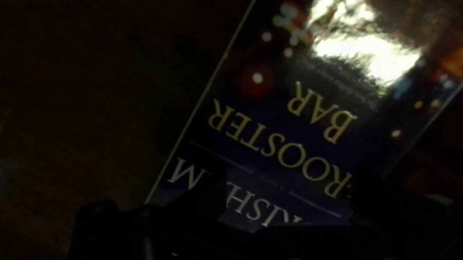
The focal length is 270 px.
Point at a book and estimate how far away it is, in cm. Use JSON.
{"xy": [335, 81], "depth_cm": 12.0}
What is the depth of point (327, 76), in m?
0.119
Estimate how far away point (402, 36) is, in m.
0.113
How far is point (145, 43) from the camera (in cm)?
14.0
